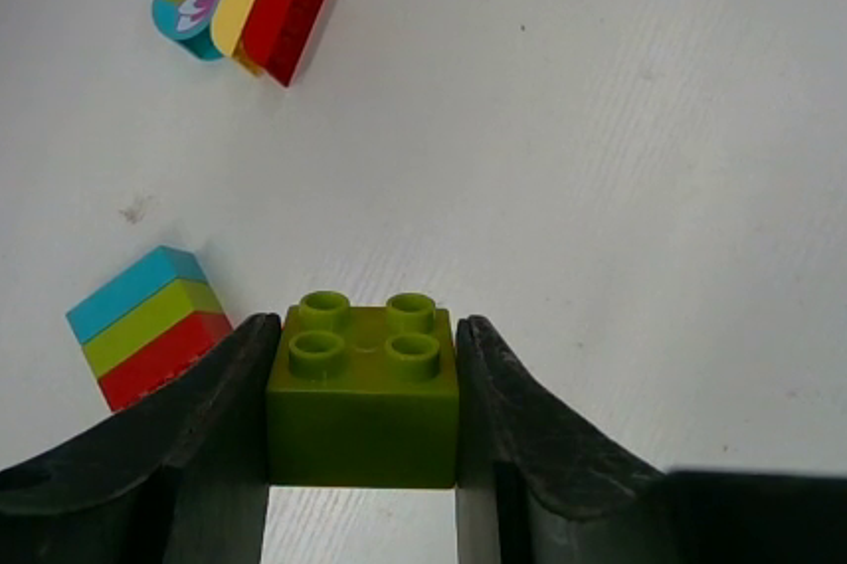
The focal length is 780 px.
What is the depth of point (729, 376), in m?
0.331
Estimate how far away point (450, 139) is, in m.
0.381
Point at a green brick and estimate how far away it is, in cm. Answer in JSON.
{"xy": [361, 380], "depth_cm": 12.3}
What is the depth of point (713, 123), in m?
0.347
